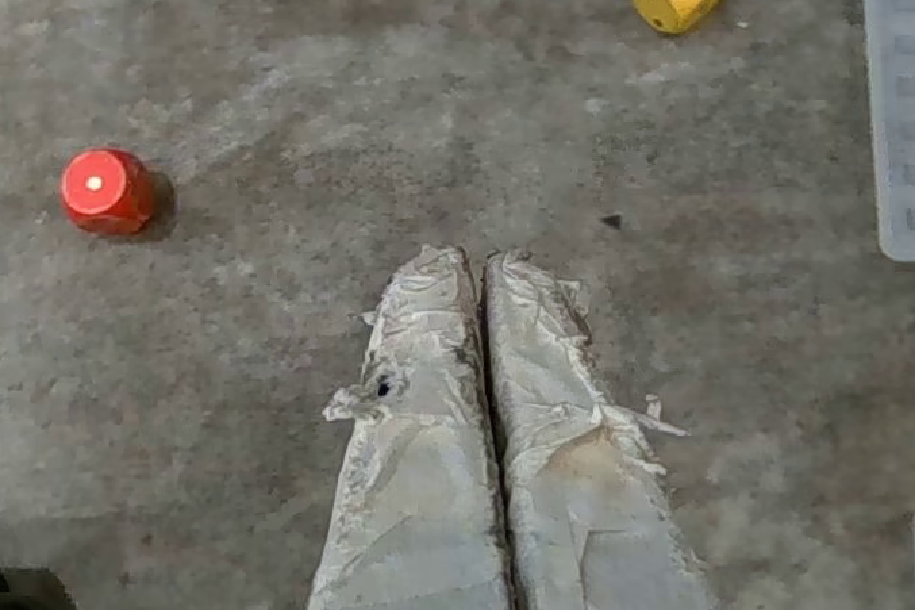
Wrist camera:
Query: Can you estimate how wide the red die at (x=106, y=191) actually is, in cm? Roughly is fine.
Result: It measures about 7cm.
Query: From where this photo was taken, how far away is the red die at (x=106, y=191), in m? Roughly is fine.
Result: I'd say 0.61m.
